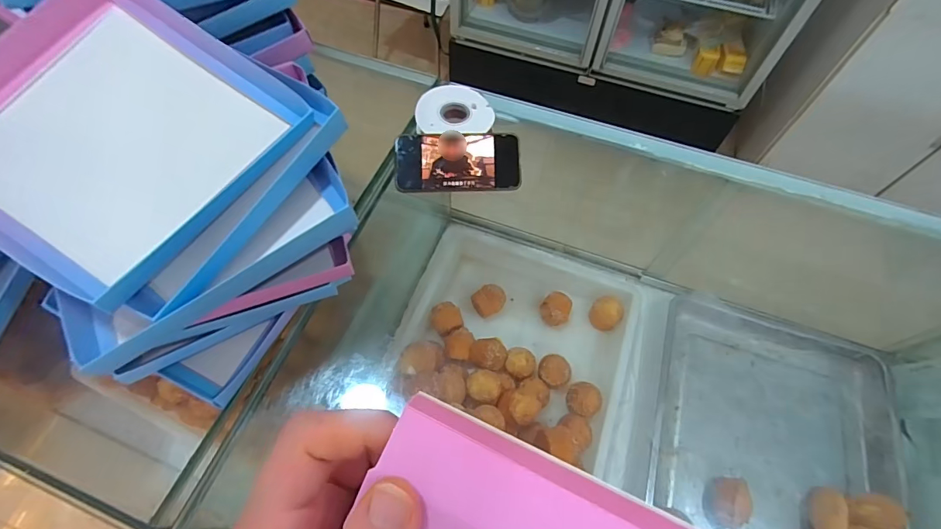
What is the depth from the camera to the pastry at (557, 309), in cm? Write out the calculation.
Opposite edges: (555, 291), (555, 327)
Actual span across the view ≈ 6.8 cm
Span in the image = 327 - 291 = 36 px
Focal length ≈ 440 px
Distance from the camera = focal length · actual span / span in the image = 440 · 6.8 / 36 = 83.1 cm
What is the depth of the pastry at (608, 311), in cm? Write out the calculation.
Opposite edges: (606, 295), (606, 331)
Actual span across the view ≈ 6.9 cm
Span in the image = 331 - 295 = 36 px
Distance from the camera = focal length · actual span / span in the image = 440 · 6.9 / 36 = 84.3 cm
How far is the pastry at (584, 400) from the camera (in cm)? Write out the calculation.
Opposite edges: (585, 381), (585, 418)
Actual span across the view ≈ 6.2 cm
Span in the image = 418 - 381 = 37 px
Distance from the camera = focal length · actual span / span in the image = 440 · 6.2 / 37 = 73.7 cm
